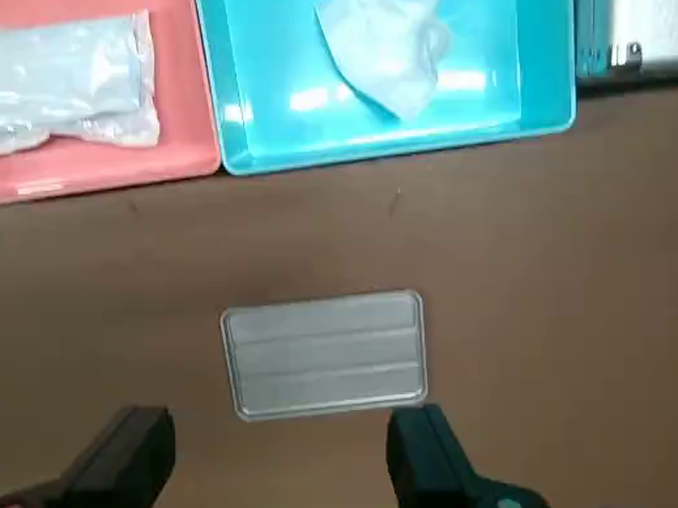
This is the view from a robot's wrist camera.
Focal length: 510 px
To be in the horizontal centre of the wrist-camera image, the pink plastic box seen at (x=64, y=190) would need to be nudged to the right.
Going from the blue plastic box seen at (x=533, y=123) to the grey ribbed plate seen at (x=324, y=351) in camera left/right, up/down and forward/back terms: 20.9 cm to the left, 24.9 cm down and 9.9 cm forward.
Vertical direction in the photo, the grey ribbed plate seen at (x=324, y=351) to the pink plastic box seen at (x=64, y=190): up.
